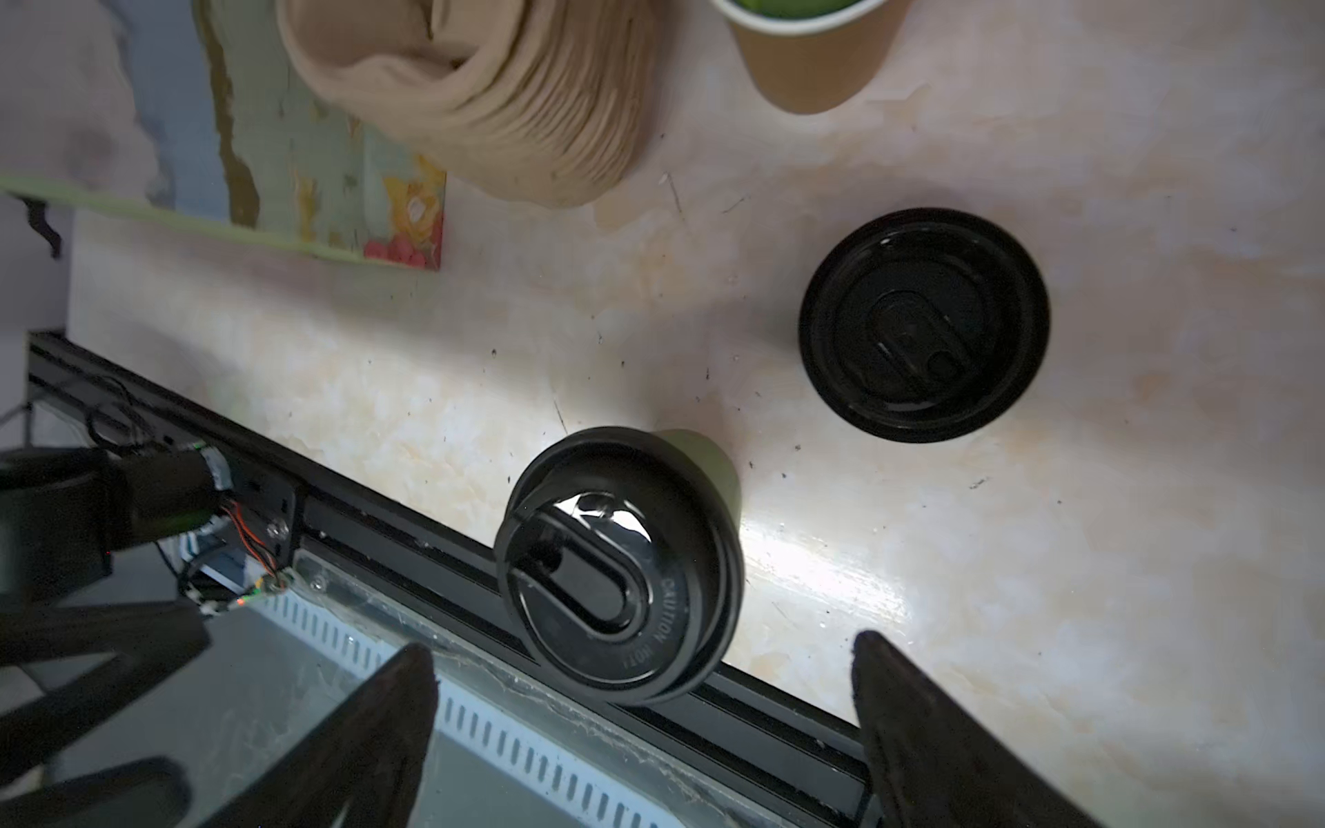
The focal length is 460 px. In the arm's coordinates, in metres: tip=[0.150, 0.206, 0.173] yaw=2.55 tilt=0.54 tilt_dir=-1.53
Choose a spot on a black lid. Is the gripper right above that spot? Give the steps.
Black lid: at (927, 300)
Going straight down, the gripper lands at: (699, 577)
Gap right in the image ~ 0.077 m
Gap up in the image ~ 0.089 m
Image right, in the arm's axes = (cos(yaw), sin(yaw)) = (cos(2.55), sin(2.55)) = (-0.830, 0.558)
Image up, in the arm's axes = (-sin(yaw), cos(yaw)) = (-0.558, -0.830)
Move = gap right * image right + gap up * image up = 0.077 * (-0.830, 0.558) + 0.089 * (-0.558, -0.830) = (-0.114, -0.031) m
New position = tip + move = (0.150, 0.206) + (-0.114, -0.031) = (0.036, 0.175) m
Length of the move = sqrt((-0.114)**2 + (-0.031)**2) = 0.118 m
Lined up (within 0.02 m)? 0.118 >= 0.02, so no
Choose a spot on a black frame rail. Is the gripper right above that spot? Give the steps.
Black frame rail: at (742, 731)
Going straight down, the gripper lands at: (699, 577)
Gap right in the image ~ -0.003 m
Gap up in the image ~ -0.131 m
Image right, in the arm's axes = (cos(yaw), sin(yaw)) = (cos(2.55), sin(2.55)) = (-0.830, 0.558)
Image up, in the arm's axes = (-sin(yaw), cos(yaw)) = (-0.558, -0.830)
Move = gap right * image right + gap up * image up = -0.003 * (-0.830, 0.558) + (-0.131) * (-0.558, -0.830) = (0.076, 0.107) m
New position = tip + move = (0.150, 0.206) + (0.076, 0.107) = (0.226, 0.313) m
Length of the move = sqrt(0.076**2 + 0.107**2) = 0.131 m
Lined up (within 0.02 m)? 0.131 >= 0.02, so no
